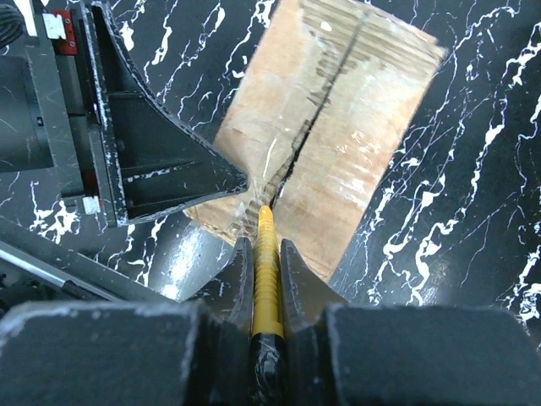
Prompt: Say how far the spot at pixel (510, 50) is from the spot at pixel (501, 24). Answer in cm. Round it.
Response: 3 centimeters.

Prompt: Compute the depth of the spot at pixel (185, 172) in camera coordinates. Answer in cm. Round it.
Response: 18 centimeters.

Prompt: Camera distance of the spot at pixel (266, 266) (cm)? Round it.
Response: 12 centimeters.

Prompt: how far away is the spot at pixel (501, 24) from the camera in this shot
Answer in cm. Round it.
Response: 39 centimeters.

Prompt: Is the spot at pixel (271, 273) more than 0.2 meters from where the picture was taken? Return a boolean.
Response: False

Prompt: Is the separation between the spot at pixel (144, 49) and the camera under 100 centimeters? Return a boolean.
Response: True

